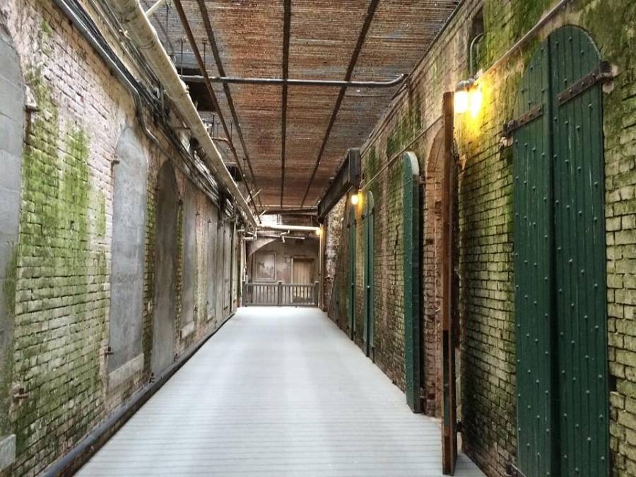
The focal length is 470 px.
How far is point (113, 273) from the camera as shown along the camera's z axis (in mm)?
4504

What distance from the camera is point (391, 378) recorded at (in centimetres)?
663

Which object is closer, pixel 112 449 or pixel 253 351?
pixel 112 449

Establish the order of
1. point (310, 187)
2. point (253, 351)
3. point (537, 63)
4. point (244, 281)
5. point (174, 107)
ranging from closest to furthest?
point (537, 63) → point (174, 107) → point (253, 351) → point (310, 187) → point (244, 281)

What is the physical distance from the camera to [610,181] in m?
2.23

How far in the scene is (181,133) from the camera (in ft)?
23.4

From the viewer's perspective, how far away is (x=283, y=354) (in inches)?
343

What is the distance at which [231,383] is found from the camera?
6.42 metres

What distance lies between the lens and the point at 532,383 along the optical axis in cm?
291

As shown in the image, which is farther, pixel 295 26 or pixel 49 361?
pixel 295 26

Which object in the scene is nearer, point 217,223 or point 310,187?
point 217,223

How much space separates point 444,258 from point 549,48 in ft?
5.29

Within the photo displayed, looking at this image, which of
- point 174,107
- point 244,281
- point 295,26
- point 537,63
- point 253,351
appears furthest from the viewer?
point 244,281

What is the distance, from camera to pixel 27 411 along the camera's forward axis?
9.86 feet

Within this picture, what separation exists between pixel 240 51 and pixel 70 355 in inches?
148

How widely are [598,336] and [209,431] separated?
11.6 ft

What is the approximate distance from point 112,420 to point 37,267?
2.01m

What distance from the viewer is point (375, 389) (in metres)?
6.21

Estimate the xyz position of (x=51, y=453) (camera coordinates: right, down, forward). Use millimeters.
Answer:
(-1866, 1503, 3316)

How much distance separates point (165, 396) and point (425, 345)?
3.18m

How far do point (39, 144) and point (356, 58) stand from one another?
3736 millimetres

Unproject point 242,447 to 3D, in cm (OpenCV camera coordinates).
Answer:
(-66, 183, 414)

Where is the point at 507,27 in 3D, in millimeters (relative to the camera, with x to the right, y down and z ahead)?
(1344, -1502, 3371)
